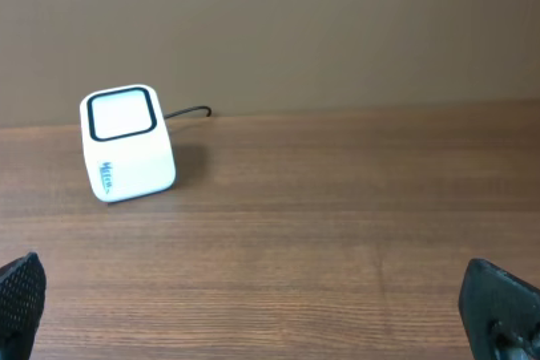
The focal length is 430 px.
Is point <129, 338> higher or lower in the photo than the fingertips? Lower
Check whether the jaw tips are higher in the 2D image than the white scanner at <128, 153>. No
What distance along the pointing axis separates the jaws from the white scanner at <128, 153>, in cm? 32.1 centimeters
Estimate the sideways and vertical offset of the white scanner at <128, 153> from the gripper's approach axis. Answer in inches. Left by 5.2 inches and down by 5.7 inches
